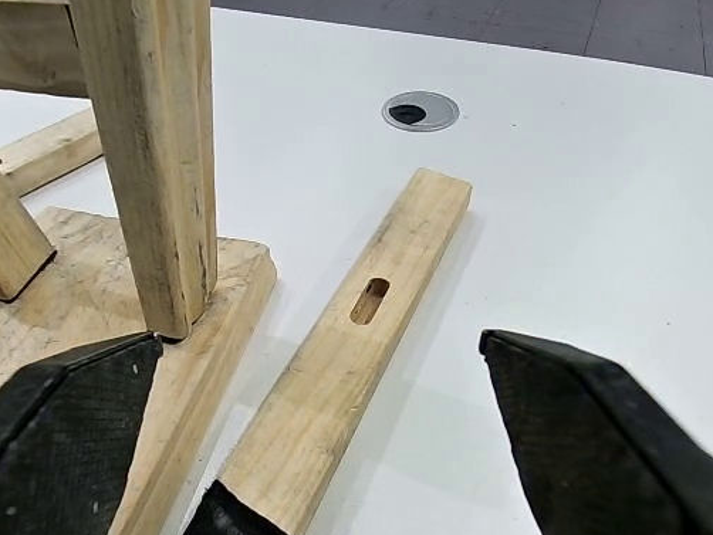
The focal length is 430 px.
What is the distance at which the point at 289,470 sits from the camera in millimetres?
152

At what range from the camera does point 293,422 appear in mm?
165

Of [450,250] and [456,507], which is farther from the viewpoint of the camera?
[450,250]

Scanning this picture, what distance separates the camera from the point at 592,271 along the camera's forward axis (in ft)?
0.814

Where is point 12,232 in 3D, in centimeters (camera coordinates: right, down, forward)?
(-16.3, -1.7, 19.7)

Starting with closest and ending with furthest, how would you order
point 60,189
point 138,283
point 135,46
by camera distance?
point 135,46 < point 138,283 < point 60,189

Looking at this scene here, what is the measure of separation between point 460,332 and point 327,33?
0.363m

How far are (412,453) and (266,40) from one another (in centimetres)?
42.4

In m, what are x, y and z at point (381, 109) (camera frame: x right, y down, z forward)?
(0.019, -0.124, 0.364)

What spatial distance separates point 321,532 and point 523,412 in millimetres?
115

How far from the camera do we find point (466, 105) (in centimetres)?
36.4

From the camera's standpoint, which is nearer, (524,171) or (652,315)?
(652,315)

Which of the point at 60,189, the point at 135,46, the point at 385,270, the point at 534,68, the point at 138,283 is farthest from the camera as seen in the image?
the point at 534,68

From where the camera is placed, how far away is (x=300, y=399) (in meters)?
0.171

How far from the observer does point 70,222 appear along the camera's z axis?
0.236m

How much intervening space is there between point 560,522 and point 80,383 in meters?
0.082

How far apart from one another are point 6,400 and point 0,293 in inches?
7.21

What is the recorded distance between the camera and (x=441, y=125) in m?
0.346

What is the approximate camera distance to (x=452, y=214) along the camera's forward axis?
24.5cm

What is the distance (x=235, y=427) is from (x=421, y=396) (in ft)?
0.285

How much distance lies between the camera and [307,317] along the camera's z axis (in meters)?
0.226

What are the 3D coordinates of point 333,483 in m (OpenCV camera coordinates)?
(-0.010, 0.090, 0.171)

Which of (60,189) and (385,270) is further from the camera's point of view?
(60,189)
